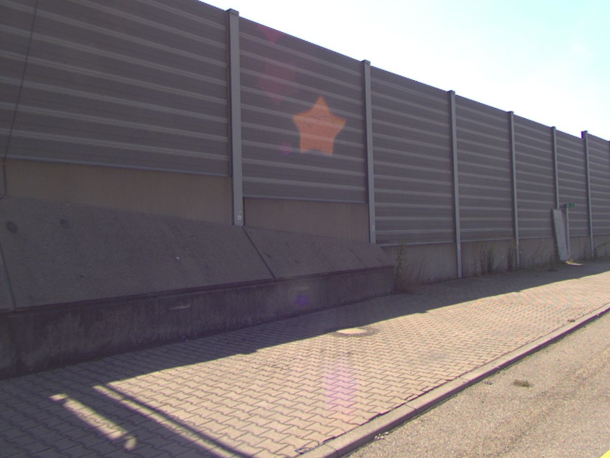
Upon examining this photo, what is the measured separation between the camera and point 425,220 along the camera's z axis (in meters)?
13.3

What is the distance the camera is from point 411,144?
13.0 metres

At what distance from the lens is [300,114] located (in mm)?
10149

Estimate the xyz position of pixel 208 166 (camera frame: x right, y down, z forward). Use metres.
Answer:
(-1.69, -1.06, 8.51)

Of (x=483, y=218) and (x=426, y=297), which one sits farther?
(x=483, y=218)

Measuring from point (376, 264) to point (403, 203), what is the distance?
259 centimetres

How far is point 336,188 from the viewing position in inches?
429

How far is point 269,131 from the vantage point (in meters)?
9.55

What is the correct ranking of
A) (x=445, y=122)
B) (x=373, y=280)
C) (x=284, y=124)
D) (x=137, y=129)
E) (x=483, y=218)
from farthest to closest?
(x=483, y=218), (x=445, y=122), (x=373, y=280), (x=284, y=124), (x=137, y=129)

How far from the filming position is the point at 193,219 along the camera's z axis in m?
8.07

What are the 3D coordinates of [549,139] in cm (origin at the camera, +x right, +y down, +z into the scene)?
(969, -344, 1962)

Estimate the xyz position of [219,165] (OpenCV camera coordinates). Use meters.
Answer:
(-1.52, -1.09, 8.64)

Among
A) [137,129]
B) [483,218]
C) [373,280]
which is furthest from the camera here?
[483,218]

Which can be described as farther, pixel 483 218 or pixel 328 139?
pixel 483 218

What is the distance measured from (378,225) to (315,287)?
351 cm

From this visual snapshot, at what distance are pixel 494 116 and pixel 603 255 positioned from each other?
1084cm

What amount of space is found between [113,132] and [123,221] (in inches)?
54.2

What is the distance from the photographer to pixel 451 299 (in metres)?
10.0

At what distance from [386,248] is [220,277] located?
574 centimetres

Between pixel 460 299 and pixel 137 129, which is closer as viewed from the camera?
pixel 137 129

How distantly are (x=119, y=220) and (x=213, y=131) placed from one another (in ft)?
8.07

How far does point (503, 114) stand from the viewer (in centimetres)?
1683

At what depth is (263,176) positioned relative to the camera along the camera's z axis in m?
9.41
